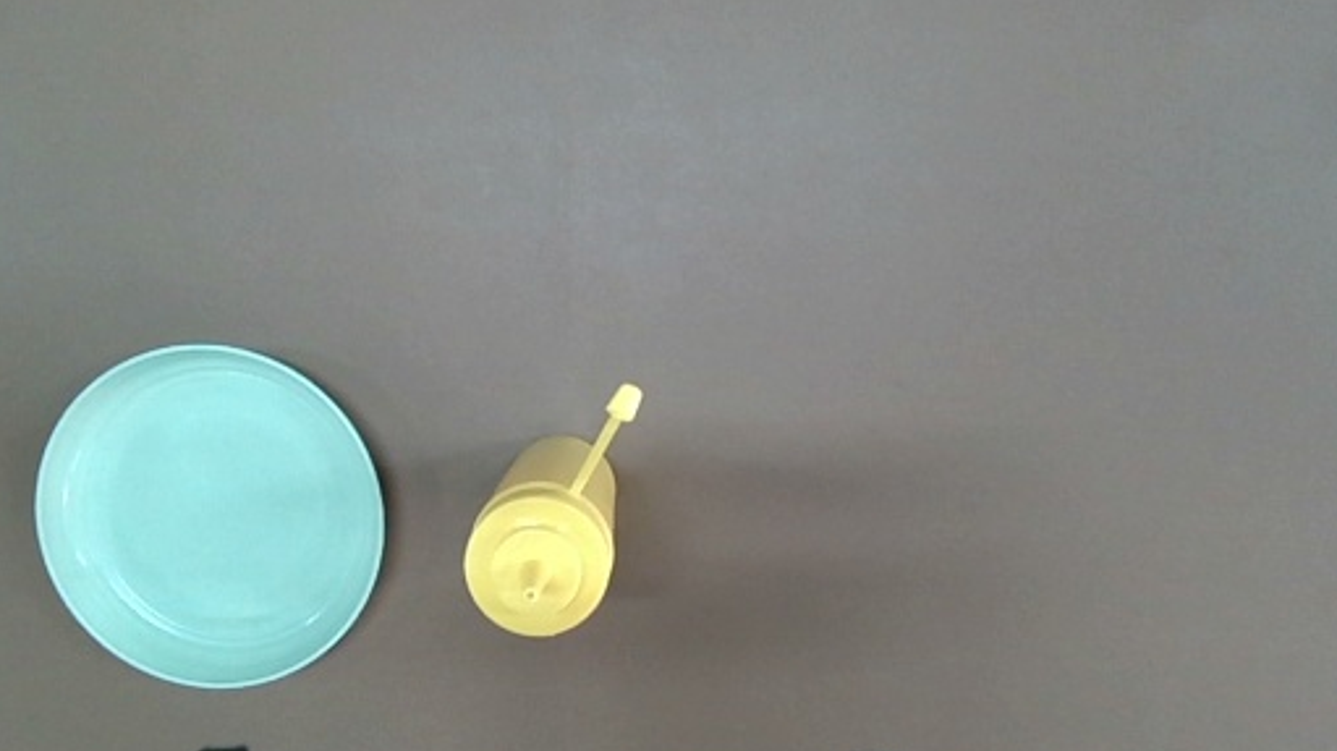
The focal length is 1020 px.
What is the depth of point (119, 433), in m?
0.575
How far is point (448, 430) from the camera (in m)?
0.585
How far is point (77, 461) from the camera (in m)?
0.572
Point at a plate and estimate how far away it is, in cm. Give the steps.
Position in the image: (210, 493)
Edge pixels: (37, 516), (383, 516)
Size in the image = 383 - 37 = 346 px
True size ≈ 19.6 cm
Distance = focal length * true size / size in the image = 1020 * 19.6 / 346 = 57.8 cm
